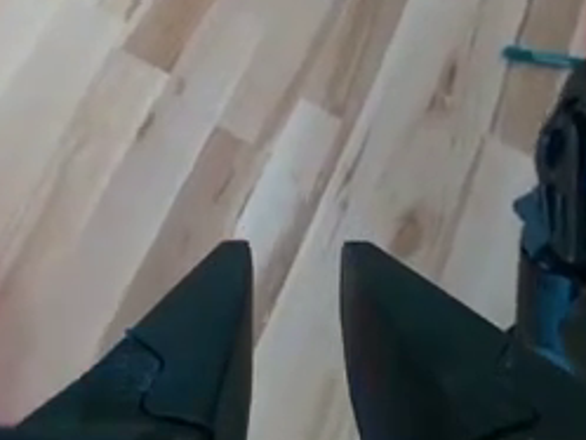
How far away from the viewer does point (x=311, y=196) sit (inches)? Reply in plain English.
From the lens, point (x=311, y=196) is about 20.8 inches away.

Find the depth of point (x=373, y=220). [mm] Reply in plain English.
Point (x=373, y=220) sits 537 millimeters from the camera.

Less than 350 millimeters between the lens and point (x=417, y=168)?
nope

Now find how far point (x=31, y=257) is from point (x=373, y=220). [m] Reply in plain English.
The real-world distance between point (x=373, y=220) and point (x=31, y=257) is approximately 0.229 meters.

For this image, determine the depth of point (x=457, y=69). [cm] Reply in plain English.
Seen from the camera, point (x=457, y=69) lies at a depth of 58.9 centimeters.

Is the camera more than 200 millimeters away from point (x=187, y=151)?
yep

